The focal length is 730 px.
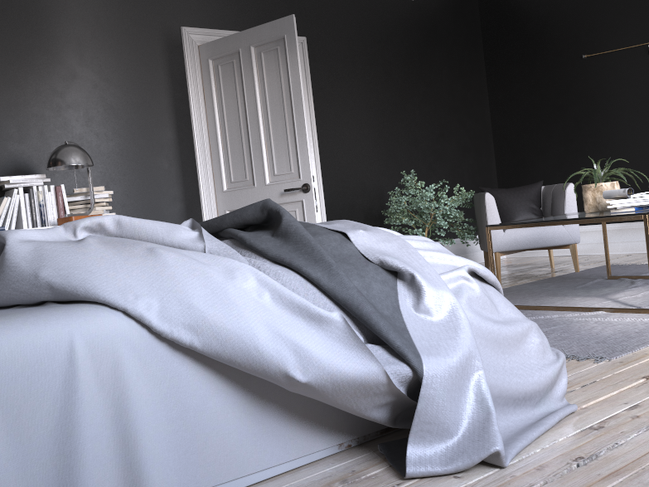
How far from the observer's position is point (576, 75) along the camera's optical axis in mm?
8128

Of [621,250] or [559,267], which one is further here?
[621,250]

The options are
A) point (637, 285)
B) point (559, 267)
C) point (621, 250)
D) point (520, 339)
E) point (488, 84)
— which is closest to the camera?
point (520, 339)

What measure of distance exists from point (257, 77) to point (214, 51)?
54 cm

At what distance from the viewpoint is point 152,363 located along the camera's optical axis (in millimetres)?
1903

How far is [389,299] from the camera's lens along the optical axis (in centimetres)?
224

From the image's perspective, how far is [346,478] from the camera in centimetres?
208

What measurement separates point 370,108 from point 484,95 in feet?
6.40

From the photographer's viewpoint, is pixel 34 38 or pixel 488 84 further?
pixel 488 84

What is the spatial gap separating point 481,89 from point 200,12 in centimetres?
390

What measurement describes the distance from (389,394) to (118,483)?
77cm

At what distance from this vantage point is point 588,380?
287 cm

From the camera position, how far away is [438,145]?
842 cm

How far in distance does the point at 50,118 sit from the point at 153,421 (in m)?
4.31

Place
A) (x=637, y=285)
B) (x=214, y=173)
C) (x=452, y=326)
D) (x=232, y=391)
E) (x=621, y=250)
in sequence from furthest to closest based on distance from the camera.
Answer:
(x=621, y=250)
(x=214, y=173)
(x=637, y=285)
(x=452, y=326)
(x=232, y=391)

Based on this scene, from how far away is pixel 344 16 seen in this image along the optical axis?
760 cm

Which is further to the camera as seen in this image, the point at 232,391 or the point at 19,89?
the point at 19,89

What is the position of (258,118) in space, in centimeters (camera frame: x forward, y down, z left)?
(614, -105, 56)

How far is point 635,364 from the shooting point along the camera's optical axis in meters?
3.04

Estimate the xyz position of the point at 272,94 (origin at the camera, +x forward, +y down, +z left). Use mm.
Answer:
(6064, -1230, 433)

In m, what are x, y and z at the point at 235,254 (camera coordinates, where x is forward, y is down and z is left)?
(2.20, 0.03, 0.27)

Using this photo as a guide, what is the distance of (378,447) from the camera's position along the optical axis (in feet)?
7.43

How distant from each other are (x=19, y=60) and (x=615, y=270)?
513 cm
